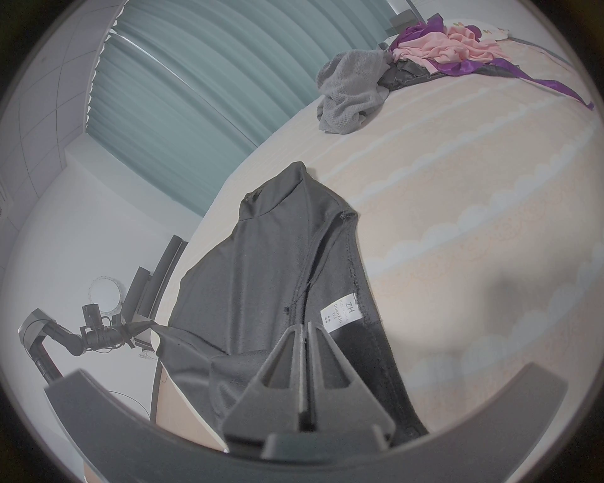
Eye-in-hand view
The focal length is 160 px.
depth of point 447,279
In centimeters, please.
Approximately 7.6 cm
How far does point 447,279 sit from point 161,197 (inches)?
Approximately 121.1 in
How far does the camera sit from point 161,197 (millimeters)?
Approximately 2002 mm
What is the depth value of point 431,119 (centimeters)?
Approximately 13.8 cm
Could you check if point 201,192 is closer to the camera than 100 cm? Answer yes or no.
No
